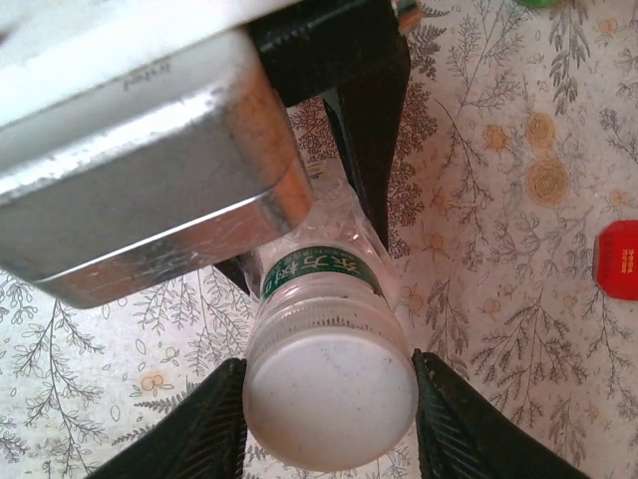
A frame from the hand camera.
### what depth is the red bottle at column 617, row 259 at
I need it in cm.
28.5 cm

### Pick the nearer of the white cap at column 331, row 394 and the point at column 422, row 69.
the white cap at column 331, row 394

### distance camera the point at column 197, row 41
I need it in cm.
3.8 cm

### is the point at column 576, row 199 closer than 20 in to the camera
yes

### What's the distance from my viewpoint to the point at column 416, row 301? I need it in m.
0.283 m

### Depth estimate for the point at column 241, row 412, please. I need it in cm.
9.1 cm

